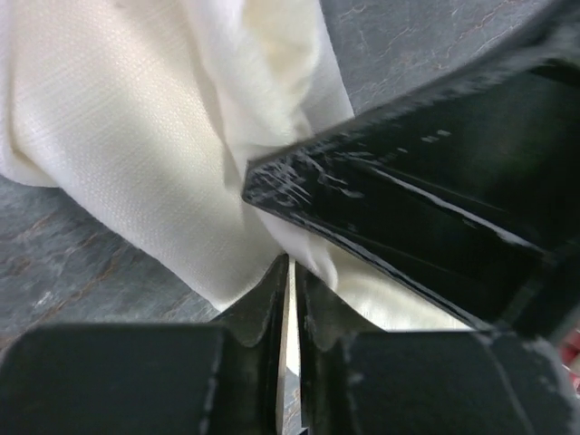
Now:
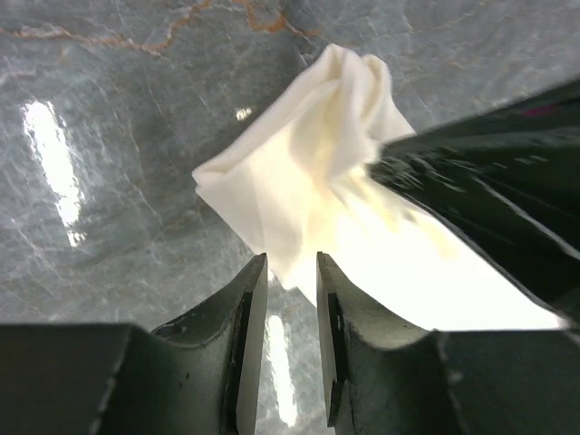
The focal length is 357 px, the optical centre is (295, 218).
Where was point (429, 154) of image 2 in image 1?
moved
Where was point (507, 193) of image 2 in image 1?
moved
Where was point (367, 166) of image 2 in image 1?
moved
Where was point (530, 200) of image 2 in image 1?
moved
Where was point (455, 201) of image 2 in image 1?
moved
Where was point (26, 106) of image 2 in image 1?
out of view
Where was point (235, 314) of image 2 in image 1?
on the gripper
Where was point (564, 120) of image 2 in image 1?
moved
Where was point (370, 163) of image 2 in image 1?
moved
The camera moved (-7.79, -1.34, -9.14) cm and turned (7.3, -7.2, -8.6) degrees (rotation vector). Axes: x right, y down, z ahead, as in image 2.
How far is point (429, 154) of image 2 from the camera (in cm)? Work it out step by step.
Match in image 1: it moved, so can't triangulate
Estimated depth ≈ 12.0 cm
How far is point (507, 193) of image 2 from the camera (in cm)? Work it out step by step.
Match in image 1: it moved, so can't triangulate
Estimated depth ≈ 11.0 cm
